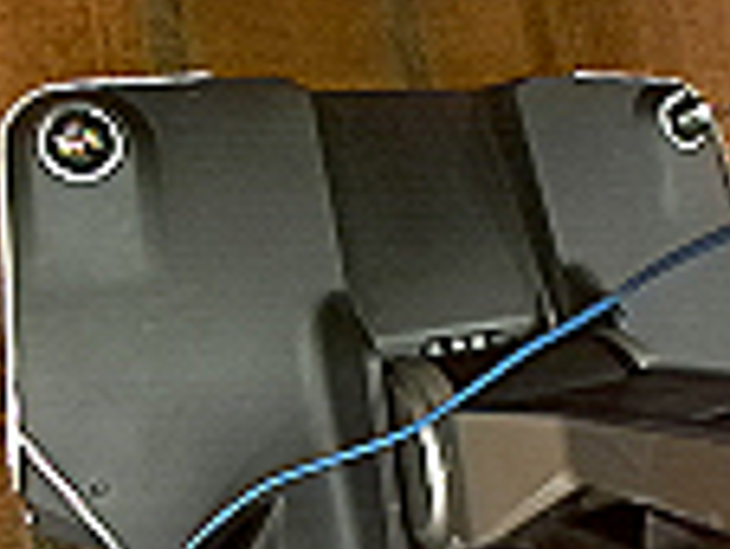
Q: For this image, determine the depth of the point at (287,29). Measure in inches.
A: 30 inches
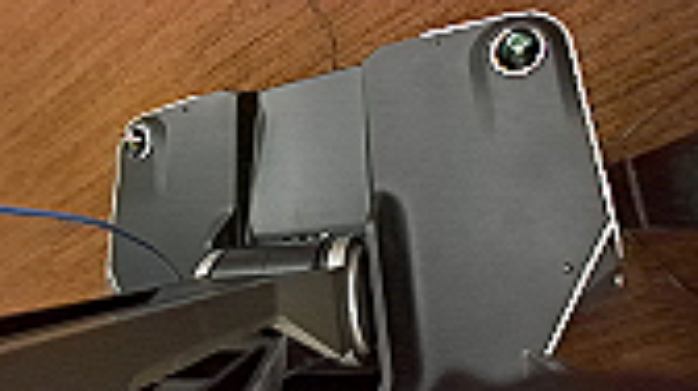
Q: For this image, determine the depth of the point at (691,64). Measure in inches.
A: 22 inches
